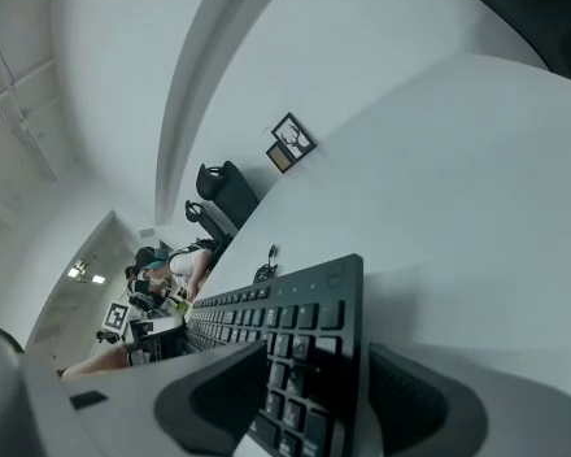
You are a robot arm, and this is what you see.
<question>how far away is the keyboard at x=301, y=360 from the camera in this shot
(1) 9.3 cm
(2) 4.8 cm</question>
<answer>(1)</answer>
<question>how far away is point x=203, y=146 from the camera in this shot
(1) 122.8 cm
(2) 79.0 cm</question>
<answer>(1)</answer>
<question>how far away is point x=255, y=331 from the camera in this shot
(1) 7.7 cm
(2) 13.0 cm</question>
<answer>(2)</answer>
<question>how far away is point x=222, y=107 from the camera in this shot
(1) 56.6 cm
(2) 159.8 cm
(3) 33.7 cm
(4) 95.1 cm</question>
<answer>(4)</answer>
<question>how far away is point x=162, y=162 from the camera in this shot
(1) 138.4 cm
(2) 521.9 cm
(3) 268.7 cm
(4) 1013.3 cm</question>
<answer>(1)</answer>
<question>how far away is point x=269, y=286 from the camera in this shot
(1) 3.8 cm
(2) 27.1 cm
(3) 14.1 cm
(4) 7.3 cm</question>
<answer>(3)</answer>
